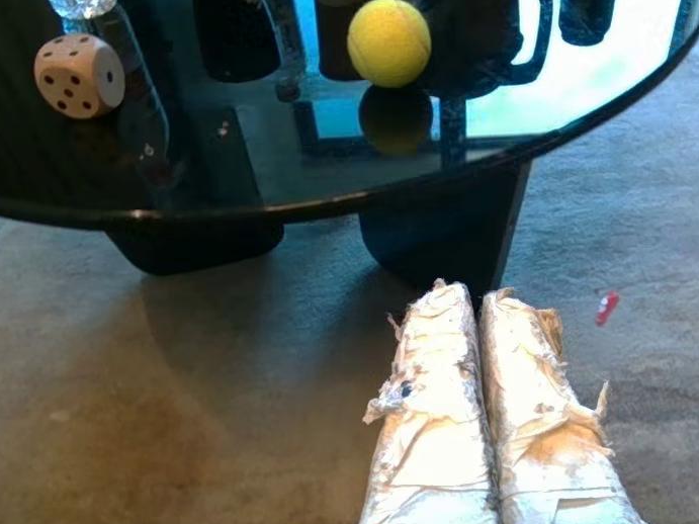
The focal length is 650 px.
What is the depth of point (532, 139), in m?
0.491
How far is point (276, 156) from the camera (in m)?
0.490
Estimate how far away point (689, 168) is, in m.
1.141
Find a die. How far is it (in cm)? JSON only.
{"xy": [78, 75], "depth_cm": 51.0}
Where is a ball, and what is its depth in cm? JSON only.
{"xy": [388, 41], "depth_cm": 50.0}
